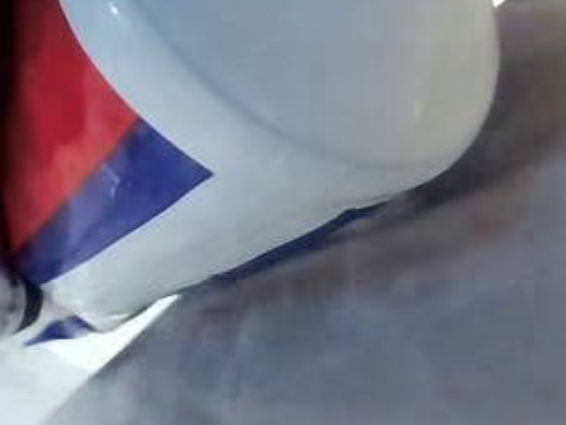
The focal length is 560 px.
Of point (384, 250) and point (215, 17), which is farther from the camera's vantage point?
point (384, 250)

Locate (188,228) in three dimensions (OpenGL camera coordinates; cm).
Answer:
(-1.2, -0.2, -7.0)

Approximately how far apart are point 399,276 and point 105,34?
0.142ft

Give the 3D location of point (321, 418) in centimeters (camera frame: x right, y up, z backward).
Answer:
(0.4, -2.4, -7.1)

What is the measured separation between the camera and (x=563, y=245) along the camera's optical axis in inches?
2.71

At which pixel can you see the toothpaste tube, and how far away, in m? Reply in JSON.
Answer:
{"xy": [215, 56], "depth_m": 0.058}

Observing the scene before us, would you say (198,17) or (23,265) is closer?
(198,17)

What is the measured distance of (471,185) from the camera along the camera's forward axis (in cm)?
8.2

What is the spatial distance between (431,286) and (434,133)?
1.6cm

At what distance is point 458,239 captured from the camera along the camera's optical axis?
0.07 meters

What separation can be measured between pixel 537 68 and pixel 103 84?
7.8cm

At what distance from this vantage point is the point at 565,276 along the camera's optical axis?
71 millimetres

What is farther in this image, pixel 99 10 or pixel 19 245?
pixel 19 245

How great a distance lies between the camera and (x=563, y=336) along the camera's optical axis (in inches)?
3.44

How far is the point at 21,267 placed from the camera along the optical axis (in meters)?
0.08

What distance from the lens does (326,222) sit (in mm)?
75

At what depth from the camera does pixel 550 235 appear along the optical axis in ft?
0.22

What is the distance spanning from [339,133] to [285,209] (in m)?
0.01
